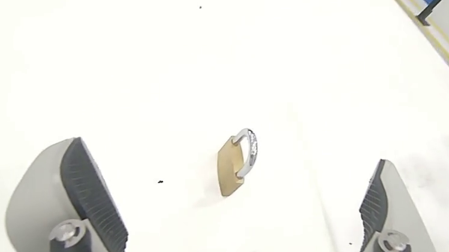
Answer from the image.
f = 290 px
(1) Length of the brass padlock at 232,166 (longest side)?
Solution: 57 mm
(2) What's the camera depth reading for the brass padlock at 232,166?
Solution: 241 mm
